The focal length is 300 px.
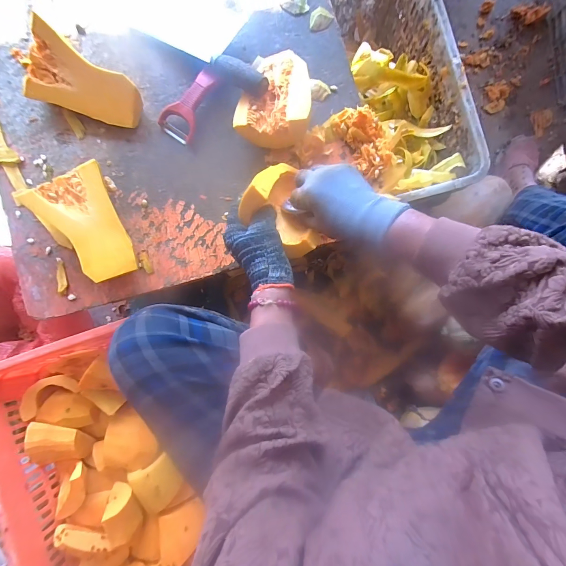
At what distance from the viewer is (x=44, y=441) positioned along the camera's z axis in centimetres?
50.8

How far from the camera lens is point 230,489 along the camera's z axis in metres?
0.246

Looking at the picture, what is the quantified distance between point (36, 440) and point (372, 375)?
26.08 inches

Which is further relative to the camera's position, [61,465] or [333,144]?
[61,465]

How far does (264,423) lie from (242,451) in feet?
0.102

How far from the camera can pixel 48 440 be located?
507mm

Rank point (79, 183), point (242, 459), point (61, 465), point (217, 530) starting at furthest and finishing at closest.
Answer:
1. point (61, 465)
2. point (79, 183)
3. point (242, 459)
4. point (217, 530)

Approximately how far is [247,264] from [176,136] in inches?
10.59

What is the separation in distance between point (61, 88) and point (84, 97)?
0.032 meters

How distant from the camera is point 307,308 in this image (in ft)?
2.486

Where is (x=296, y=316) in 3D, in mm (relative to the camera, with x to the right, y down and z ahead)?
(35, 86, 757)

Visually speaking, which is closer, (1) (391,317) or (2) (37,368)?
(2) (37,368)

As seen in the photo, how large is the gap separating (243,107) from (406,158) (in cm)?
29.3

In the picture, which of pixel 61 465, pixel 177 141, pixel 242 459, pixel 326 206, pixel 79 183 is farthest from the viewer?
pixel 61 465

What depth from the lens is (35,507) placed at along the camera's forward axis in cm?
49.7

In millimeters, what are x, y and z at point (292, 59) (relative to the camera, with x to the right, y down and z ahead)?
(14, -326, 451)

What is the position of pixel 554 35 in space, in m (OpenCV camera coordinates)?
(0.724, -0.656, 0.803)

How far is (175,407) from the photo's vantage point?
318mm

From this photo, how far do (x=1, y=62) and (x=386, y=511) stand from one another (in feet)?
2.577

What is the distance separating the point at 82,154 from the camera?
1.619 feet

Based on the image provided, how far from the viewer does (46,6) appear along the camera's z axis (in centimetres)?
51.7

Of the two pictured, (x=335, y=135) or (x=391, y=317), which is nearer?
(x=335, y=135)

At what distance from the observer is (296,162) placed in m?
0.486
